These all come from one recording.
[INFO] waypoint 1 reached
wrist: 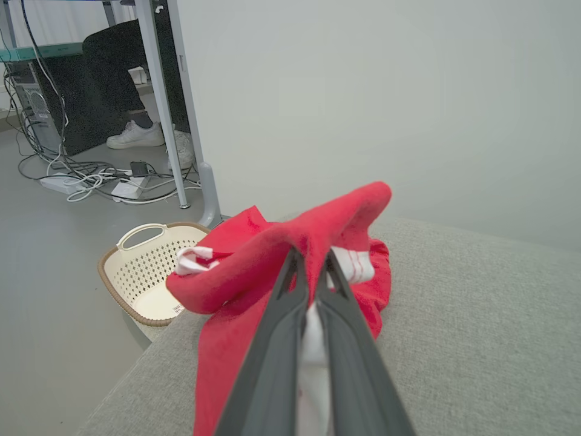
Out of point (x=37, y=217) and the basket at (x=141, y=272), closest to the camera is the basket at (x=141, y=272).
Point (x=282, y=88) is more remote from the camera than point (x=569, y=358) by 50 centimetres.
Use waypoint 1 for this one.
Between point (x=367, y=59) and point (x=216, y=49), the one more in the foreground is point (x=367, y=59).
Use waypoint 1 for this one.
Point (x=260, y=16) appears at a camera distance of 62 centimetres.
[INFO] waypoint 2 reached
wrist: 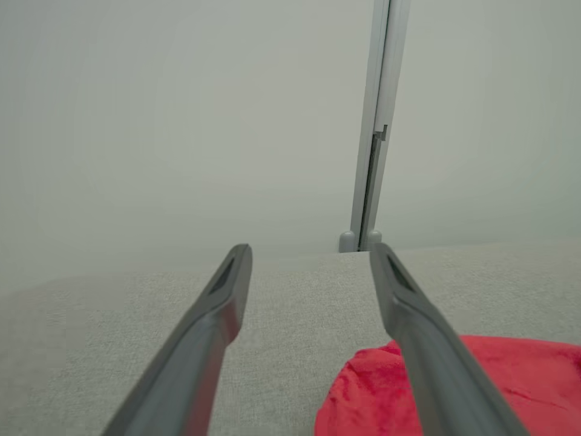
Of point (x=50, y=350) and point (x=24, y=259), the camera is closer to point (x=50, y=350).
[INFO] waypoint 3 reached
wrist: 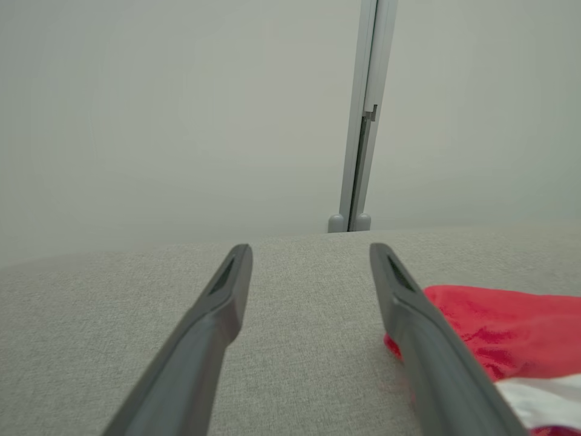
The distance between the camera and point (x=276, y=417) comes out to 18 centimetres.
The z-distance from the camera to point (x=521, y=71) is 65 centimetres.
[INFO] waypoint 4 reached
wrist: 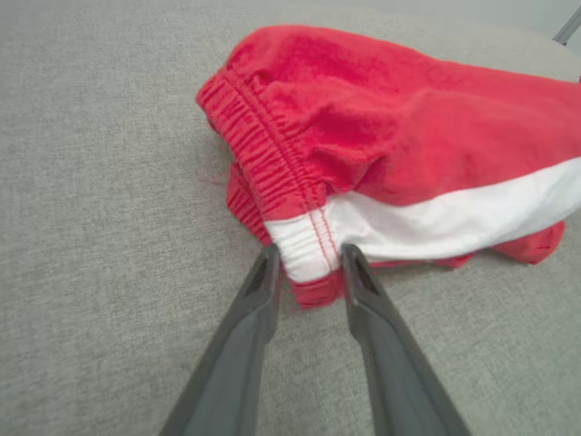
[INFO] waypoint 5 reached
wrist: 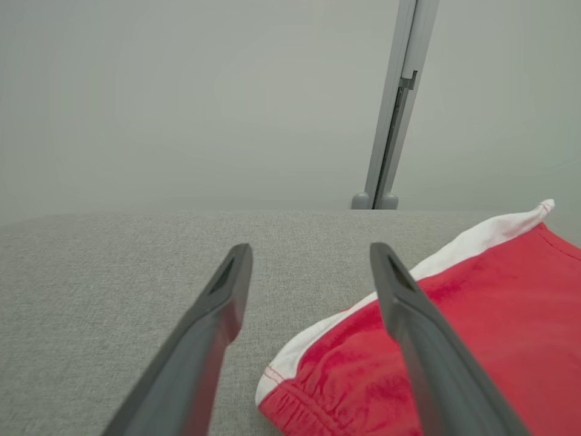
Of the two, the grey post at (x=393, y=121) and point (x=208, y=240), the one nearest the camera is point (x=208, y=240).
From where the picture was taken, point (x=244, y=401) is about 16 centimetres away.
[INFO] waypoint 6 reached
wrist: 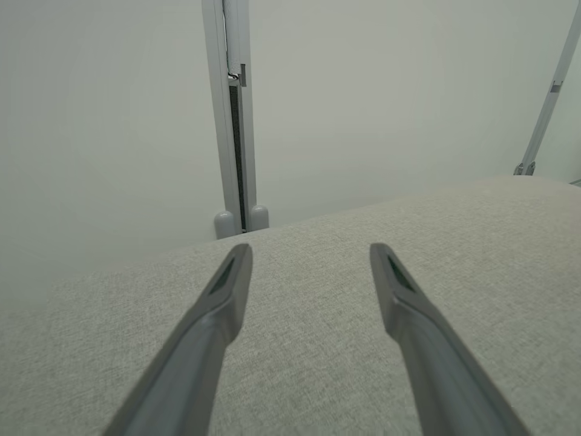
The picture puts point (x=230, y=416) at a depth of 13 centimetres.
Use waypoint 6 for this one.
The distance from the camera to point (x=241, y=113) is 56 centimetres.
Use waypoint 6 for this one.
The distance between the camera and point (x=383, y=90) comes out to 65 centimetres.
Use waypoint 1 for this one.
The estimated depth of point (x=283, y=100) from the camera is 69 centimetres.
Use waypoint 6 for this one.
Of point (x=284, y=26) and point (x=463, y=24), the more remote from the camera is point (x=463, y=24).
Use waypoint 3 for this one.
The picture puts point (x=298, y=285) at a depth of 30 centimetres.
